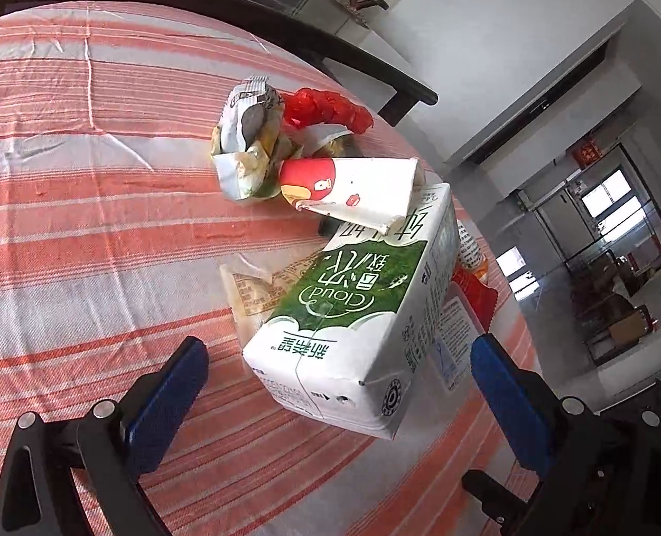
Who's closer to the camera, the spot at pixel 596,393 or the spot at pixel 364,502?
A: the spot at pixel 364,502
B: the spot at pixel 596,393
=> A
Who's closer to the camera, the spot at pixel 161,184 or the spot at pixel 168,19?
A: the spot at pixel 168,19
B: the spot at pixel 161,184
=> B
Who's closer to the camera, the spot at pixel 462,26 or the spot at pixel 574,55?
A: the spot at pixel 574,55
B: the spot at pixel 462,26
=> A
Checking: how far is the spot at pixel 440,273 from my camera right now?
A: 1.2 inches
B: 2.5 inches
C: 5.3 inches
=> C
